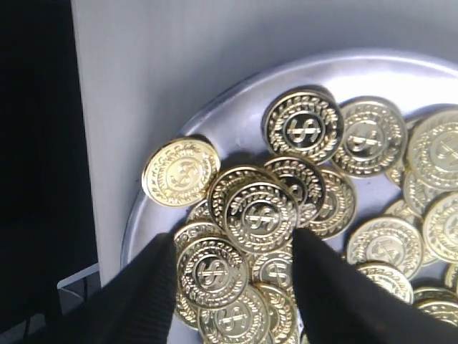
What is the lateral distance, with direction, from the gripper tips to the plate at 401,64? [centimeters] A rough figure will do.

7 cm right

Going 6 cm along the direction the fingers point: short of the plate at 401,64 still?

no

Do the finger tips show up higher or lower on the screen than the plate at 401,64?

lower

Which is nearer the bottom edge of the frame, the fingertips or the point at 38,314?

the point at 38,314

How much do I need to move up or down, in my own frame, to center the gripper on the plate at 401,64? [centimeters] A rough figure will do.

6 cm up

